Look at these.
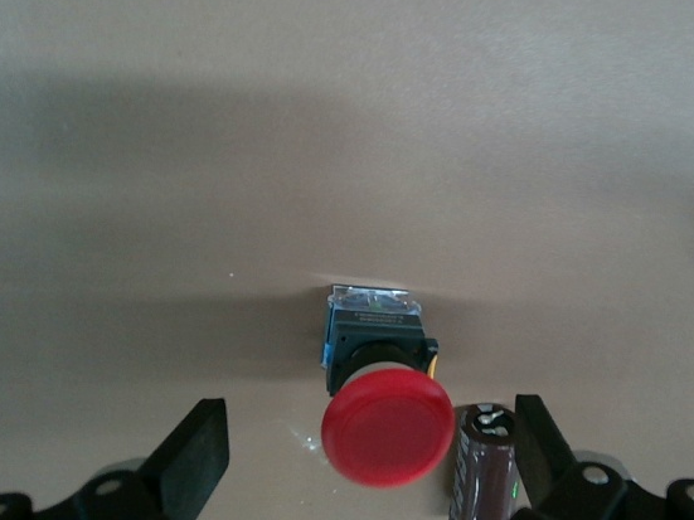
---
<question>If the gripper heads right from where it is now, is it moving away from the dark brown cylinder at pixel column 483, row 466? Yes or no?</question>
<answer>No</answer>
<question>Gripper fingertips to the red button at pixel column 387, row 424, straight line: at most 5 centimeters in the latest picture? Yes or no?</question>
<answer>Yes</answer>
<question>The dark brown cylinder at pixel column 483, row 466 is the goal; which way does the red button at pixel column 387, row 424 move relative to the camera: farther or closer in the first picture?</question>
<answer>Farther</answer>
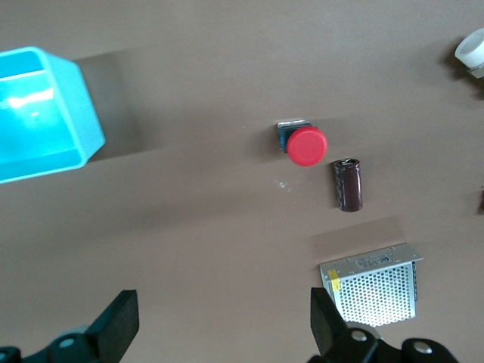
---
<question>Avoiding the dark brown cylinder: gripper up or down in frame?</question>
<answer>Down</answer>
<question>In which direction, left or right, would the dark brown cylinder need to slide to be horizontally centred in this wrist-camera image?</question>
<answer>Left</answer>
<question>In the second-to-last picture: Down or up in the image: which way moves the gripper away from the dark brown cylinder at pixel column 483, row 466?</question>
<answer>Up</answer>
